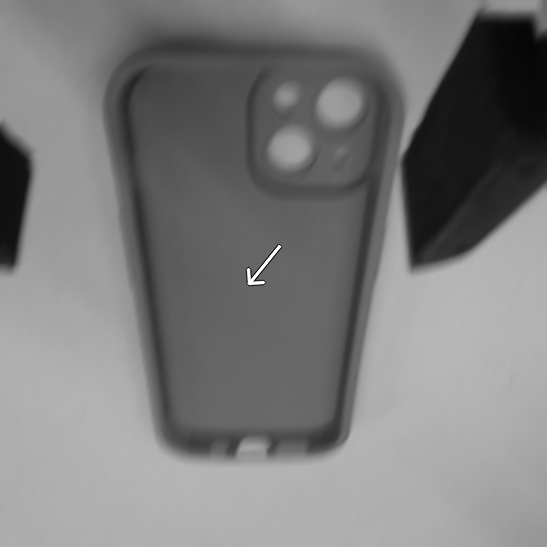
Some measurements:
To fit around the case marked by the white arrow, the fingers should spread 7.7 cm.
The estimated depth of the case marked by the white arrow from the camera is 16.7 cm.
